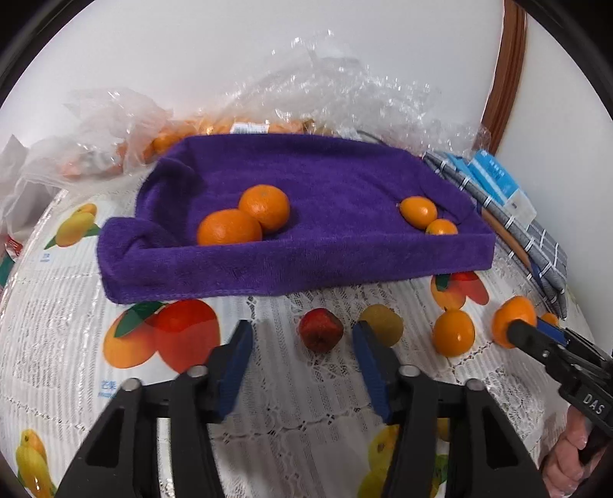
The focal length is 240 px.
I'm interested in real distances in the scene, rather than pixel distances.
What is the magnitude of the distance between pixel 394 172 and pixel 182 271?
1.003ft

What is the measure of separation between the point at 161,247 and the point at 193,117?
311 millimetres

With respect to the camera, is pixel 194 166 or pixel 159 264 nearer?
pixel 159 264

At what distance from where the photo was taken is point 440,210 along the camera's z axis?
256 millimetres

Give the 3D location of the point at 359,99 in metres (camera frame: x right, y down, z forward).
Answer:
(0.105, -0.306, 0.343)

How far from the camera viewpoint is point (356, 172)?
287 mm

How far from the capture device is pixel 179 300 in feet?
0.45

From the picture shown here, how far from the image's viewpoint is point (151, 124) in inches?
8.79

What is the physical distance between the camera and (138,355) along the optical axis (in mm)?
107

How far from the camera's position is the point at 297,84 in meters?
0.32

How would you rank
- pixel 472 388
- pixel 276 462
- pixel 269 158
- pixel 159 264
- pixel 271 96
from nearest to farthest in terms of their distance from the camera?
pixel 472 388, pixel 276 462, pixel 159 264, pixel 269 158, pixel 271 96

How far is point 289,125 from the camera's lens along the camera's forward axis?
12.04 inches

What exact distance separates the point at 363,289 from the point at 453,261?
0.10 metres

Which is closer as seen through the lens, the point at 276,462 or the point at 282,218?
the point at 276,462

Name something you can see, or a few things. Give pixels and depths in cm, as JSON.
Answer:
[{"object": "purple towel-lined tray", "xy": [307, 264], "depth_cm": 14.2}, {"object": "yellow-green fruit", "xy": [385, 321], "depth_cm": 12.6}, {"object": "red fruit", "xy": [321, 332], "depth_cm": 12.1}, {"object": "small orange", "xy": [454, 332], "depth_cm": 12.4}]

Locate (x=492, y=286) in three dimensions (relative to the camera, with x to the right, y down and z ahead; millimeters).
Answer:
(206, 22, 193)

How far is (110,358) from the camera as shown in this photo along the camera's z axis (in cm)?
10.0

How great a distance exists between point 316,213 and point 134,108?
265mm
